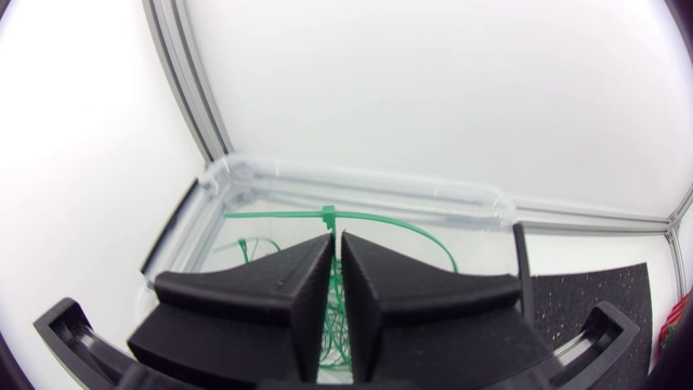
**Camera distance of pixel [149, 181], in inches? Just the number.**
10.4

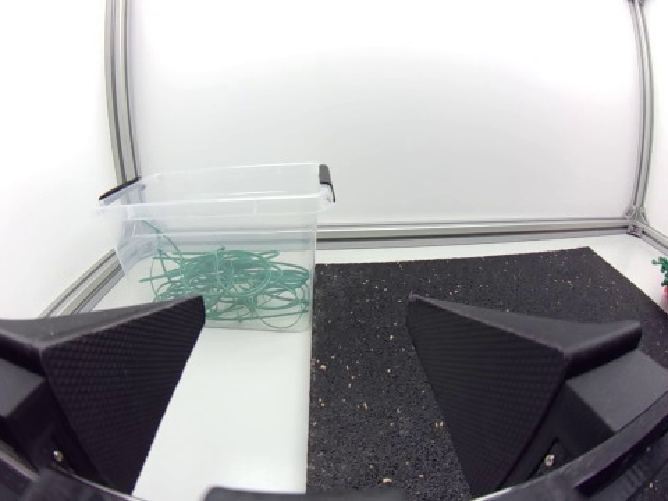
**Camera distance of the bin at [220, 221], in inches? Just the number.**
11.7

